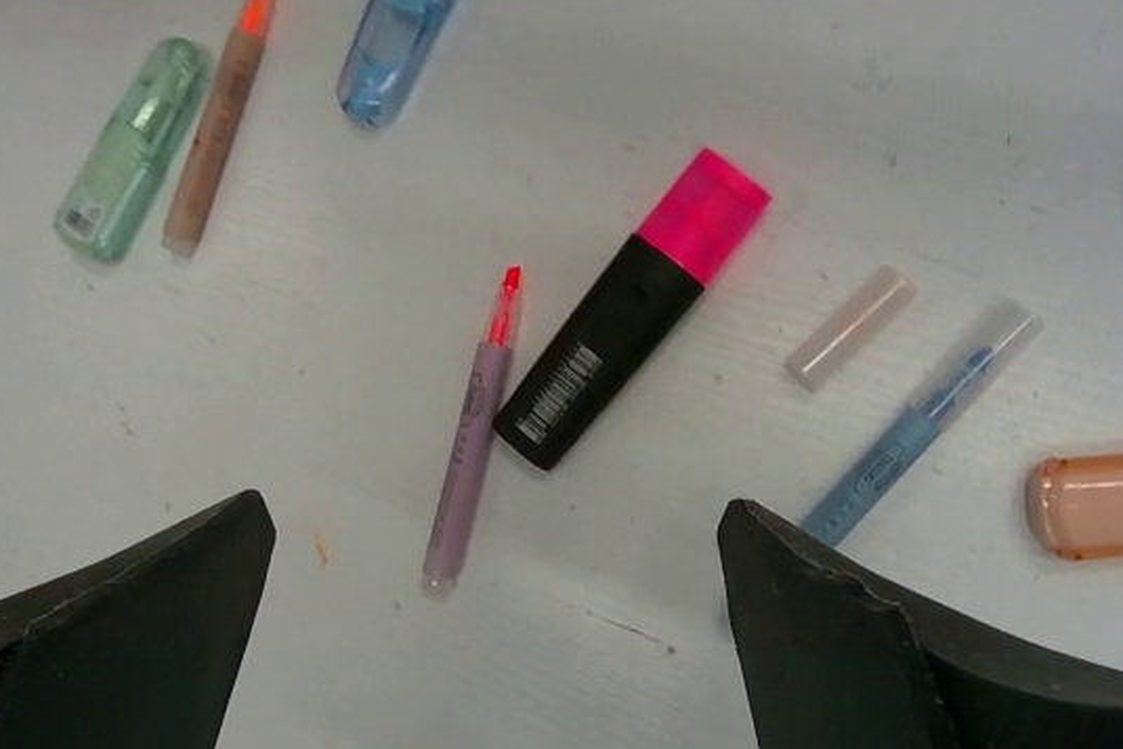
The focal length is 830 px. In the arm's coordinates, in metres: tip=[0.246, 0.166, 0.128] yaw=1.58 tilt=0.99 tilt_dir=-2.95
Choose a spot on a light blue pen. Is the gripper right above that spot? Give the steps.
Light blue pen: pixel (1010, 326)
Spot straight below the gripper: (605, 509)
Offset right in the picture: about 0.115 m
Offset up in the picture: about 0.052 m
Picture right, in the arm's axes = (cos(yaw), sin(yaw)) = (cos(1.58), sin(1.58)) = (-0.009, 1.000)
Picture up, in the arm's axes = (-sin(yaw), cos(yaw)) = (-1.000, -0.009)
Move = offset right * picture right + offset up * picture up = 0.115 * (-0.009, 1.000) + 0.052 * (-1.000, -0.009) = (-0.053, 0.115) m
New position = tip + move = (0.246, 0.166) + (-0.053, 0.115) = (0.193, 0.281) m
Distance to move = sqrt((-0.053)^2 + 0.115^2) = 0.127 m
Lined up (within 0.02 m)? 0.127 >= 0.02, so no
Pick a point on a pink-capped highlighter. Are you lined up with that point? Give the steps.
Pink-capped highlighter: pixel (687, 238)
Spot straight below the gripper: (605, 509)
Offset right in the picture: about 0.028 m
Offset up in the picture: about 0.079 m
Picture right, in the arm's axes = (cos(yaw), sin(yaw)) = (cos(1.58), sin(1.58)) = (-0.009, 1.000)
Picture up, in the arm's axes = (-sin(yaw), cos(yaw)) = (-1.000, -0.009)
Move = offset right * picture right + offset up * picture up = 0.028 * (-0.009, 1.000) + 0.079 * (-1.000, -0.009) = (-0.079, 0.027) m
New position = tip + move = (0.246, 0.166) + (-0.079, 0.027) = (0.167, 0.193) m
Distance to move = sqrt((-0.079)^2 + 0.027^2) = 0.083 m
Lined up (within 0.02 m)? 0.083 >= 0.02, so no
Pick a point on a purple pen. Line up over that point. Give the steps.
Purple pen: pixel (454, 521)
Spot straight below the gripper: (605, 509)
Offset right in the picture: about -0.047 m
Offset up in the picture: about -0.004 m
Picture right, in the arm's axes = (cos(yaw), sin(yaw)) = (cos(1.58), sin(1.58)) = (-0.009, 1.000)
Picture up, in the arm's axes = (-sin(yaw), cos(yaw)) = (-1.000, -0.009)
Move = offset right * picture right + offset up * picture up = -0.047 * (-0.009, 1.000) + (-0.004) * (-1.000, -0.009) = (0.004, -0.047) m
New position = tip + move = (0.246, 0.166) + (0.004, -0.047) = (0.250, 0.119) m
Distance to move = sqrt(0.004^2 + (-0.047)^2) = 0.047 m
Lined up before the move (within 0.02 m)? 0.047 >= 0.02, so no
